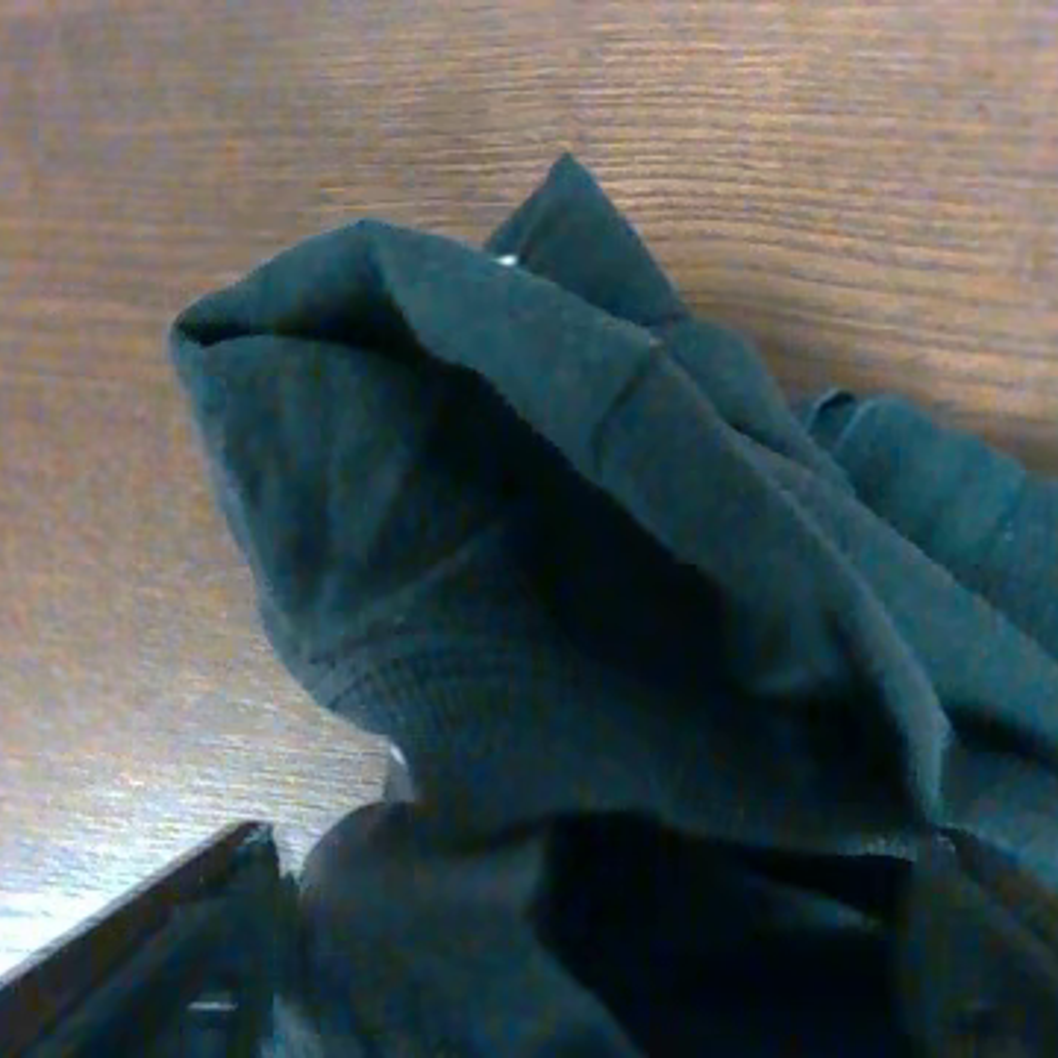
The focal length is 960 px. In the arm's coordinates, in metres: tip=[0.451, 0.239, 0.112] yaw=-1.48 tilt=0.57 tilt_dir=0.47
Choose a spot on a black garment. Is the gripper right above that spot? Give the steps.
Black garment: at (742, 645)
Where the gripper would land: (613, 853)
Offset right in the picture ≈ 0.013 m
Offset up in the picture ≈ 0.023 m
Picture right, in the arm's axes = (cos(yaw), sin(yaw)) = (cos(-1.48), sin(-1.48)) = (0.091, -0.996)
Picture up, in the arm's axes = (-sin(yaw), cos(yaw)) = (0.996, 0.091)
Move = offset right × picture right + offset up × picture up = 0.013 × (0.091, -0.996) + 0.023 × (0.996, 0.091) = (0.024, -0.011) m
Goal = tip + move = (0.451, 0.239) + (0.024, -0.011) = (0.475, 0.228) m
Distance to move = √(0.024² + (-0.011)²) = 0.026 m
Lined up (within 0.02 m)? 0.026 ≥ 0.02, so no
